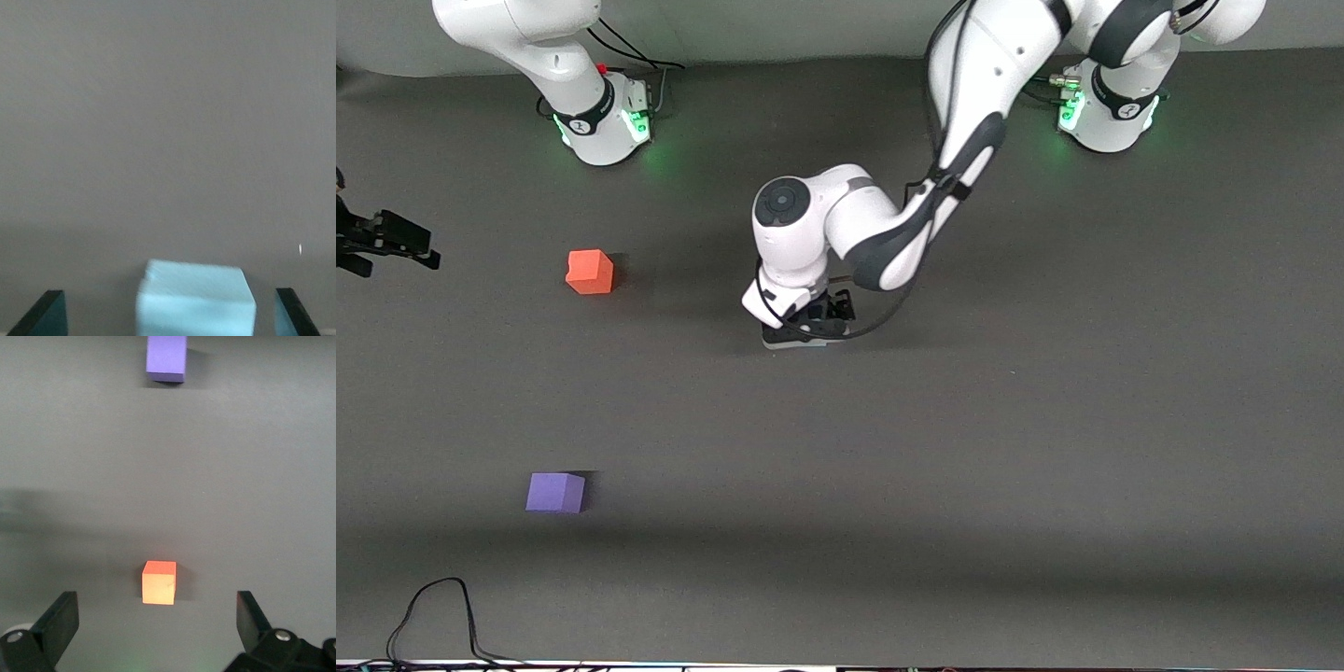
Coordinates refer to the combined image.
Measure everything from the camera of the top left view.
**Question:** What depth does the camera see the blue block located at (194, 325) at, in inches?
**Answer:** Estimated at 6.4in.

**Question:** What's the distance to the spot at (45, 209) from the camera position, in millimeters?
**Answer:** I'd say 222mm.

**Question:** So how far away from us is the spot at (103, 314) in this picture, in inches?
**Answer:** It's 8.6in away.

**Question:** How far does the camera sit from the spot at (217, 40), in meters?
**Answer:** The depth is 0.209m.

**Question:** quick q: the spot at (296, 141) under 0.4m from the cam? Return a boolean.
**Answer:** True

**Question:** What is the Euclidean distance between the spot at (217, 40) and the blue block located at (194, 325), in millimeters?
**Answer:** Just about 155mm.

